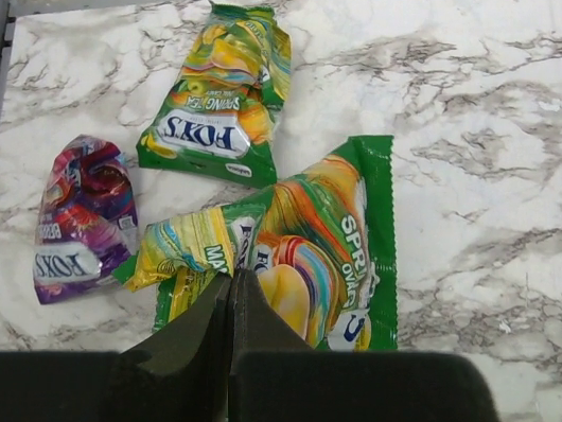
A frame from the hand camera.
Query: Does moving the purple packet seen at column 81, row 216 a short way to the right in the image take it farther from the large green-yellow packet seen at column 326, row 253?
Result: No.
Query: If the large green-yellow packet seen at column 326, row 253 and the purple packet seen at column 81, row 216 were packed into a tray keeping their left-to-right order from the photo, which end would the large green-yellow packet seen at column 326, row 253 go in, right or left?
Result: Right.
